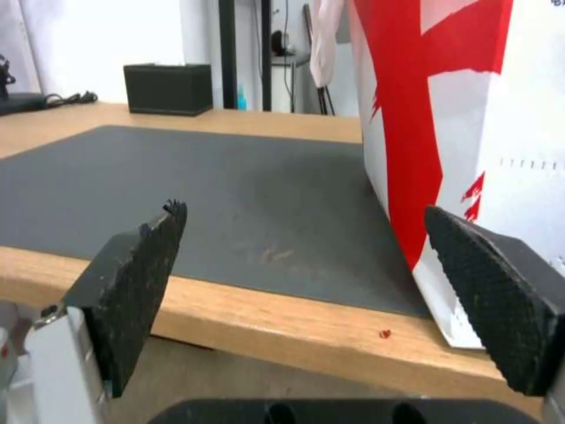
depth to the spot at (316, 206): 368 mm
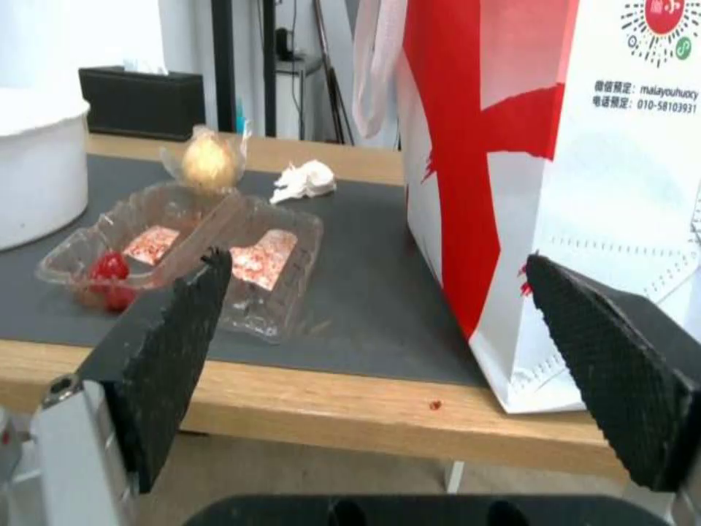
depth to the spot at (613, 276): 235 mm
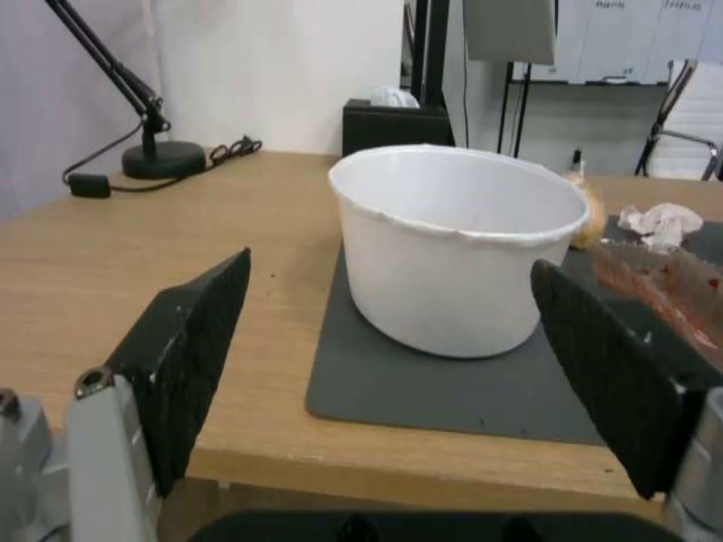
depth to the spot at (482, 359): 298 mm
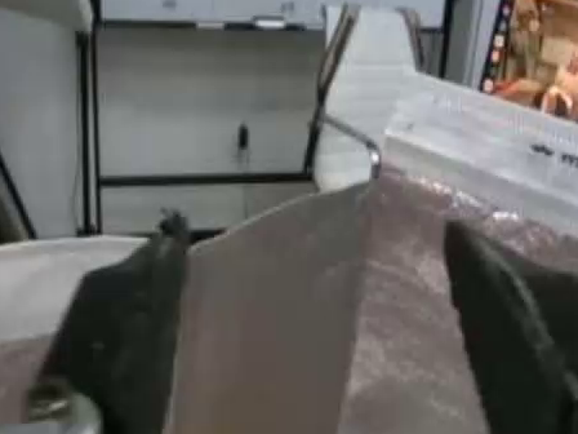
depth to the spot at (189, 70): 2902 mm
